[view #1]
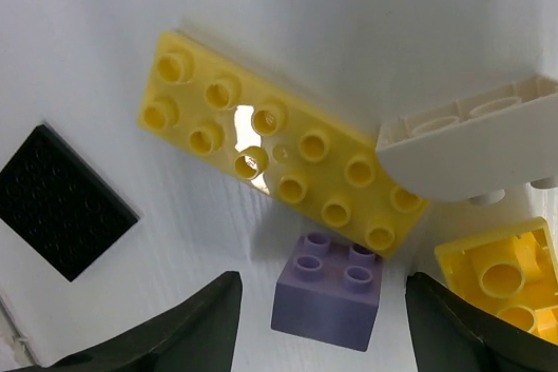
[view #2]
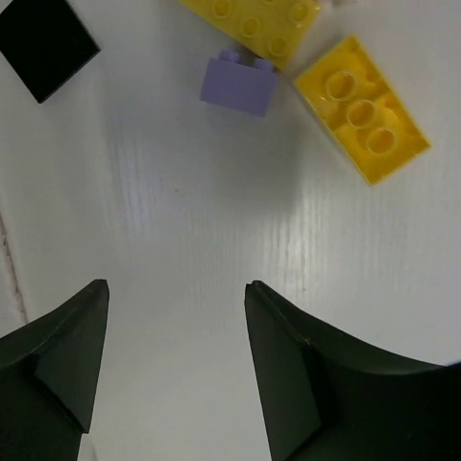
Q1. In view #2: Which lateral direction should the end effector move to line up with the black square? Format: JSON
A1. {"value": "left"}

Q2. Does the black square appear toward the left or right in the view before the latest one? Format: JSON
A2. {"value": "left"}

